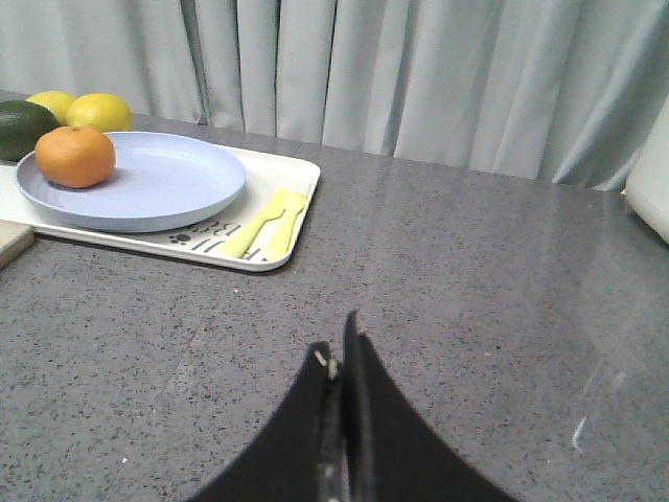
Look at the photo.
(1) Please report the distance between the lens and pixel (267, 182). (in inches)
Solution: Around 25.0 in.
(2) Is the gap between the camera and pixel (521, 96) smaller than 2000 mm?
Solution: Yep.
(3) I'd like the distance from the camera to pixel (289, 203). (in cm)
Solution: Around 57.8 cm.
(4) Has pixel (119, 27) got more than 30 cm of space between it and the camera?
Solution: Yep.
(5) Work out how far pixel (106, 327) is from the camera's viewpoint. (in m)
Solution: Around 0.376 m.
